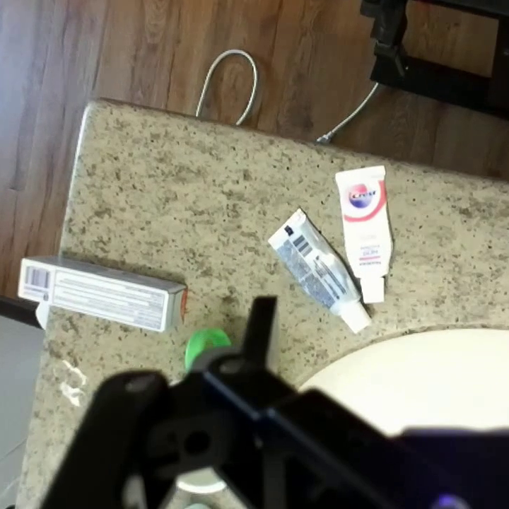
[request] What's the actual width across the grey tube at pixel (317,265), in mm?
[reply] The width of the grey tube at pixel (317,265) is 38mm.
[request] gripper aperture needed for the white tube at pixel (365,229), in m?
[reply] The true width of the white tube at pixel (365,229) is 0.035m.
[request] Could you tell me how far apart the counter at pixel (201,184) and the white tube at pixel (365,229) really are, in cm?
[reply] A string stretched from the counter at pixel (201,184) to the white tube at pixel (365,229) would measure 14.2cm.
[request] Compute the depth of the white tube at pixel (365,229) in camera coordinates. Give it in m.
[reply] Relative to the camera, the white tube at pixel (365,229) sits at a depth of 0.385m.
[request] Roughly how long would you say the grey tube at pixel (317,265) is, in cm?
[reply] The real-world length of the grey tube at pixel (317,265) comes to approximately 10.0cm.
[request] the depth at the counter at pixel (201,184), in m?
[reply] Measured from the camera, the counter at pixel (201,184) is 0.424m away.
